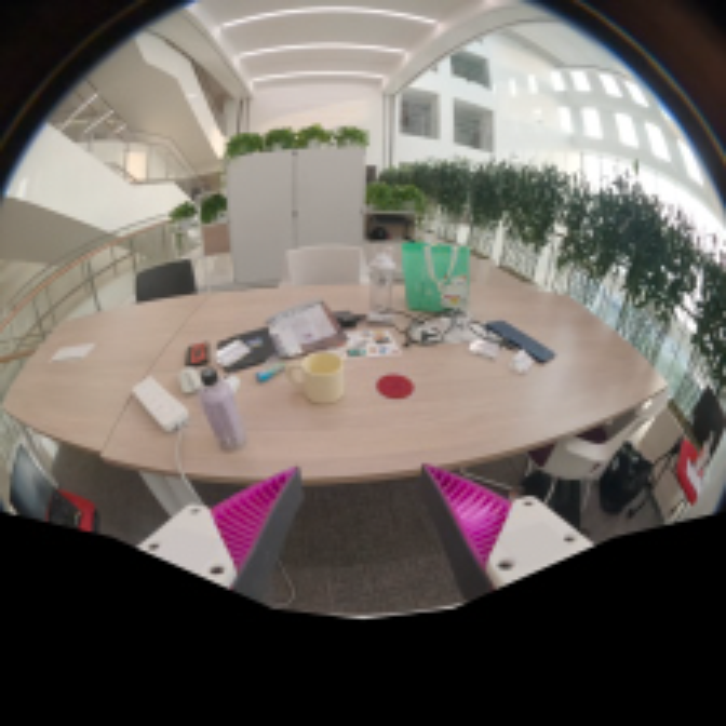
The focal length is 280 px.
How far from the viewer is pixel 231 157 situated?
2.281m

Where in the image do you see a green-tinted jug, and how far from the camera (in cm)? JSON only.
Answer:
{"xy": [426, 283], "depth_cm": 104.4}

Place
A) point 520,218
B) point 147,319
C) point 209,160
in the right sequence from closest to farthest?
point 147,319, point 520,218, point 209,160

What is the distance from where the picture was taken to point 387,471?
488 millimetres

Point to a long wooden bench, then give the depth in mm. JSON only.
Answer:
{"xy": [487, 416], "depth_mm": 609}

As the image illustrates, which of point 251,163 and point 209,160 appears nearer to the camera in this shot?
point 251,163

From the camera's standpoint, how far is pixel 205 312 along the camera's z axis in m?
1.050

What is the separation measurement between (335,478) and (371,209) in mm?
3438

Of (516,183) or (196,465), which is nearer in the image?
(196,465)

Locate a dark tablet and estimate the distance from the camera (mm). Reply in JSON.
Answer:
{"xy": [244, 351], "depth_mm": 797}

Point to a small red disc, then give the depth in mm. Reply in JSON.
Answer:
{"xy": [397, 384], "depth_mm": 707}

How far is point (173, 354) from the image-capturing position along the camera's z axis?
777 millimetres

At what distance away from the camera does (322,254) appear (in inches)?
52.98

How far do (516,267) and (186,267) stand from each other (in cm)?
375.1

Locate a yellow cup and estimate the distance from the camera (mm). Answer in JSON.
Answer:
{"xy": [322, 377], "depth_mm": 597}

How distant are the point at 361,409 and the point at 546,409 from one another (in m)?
0.483

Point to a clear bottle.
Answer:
(222, 406)

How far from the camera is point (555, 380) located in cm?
72.9

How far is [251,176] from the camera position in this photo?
2468 mm

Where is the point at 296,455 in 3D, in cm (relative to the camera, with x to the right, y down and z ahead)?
(-13.0, 17.9, 50.8)

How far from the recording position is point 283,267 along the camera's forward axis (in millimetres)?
3180

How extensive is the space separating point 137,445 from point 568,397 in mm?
1136

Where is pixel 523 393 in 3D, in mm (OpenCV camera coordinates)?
(429, 88, 678)
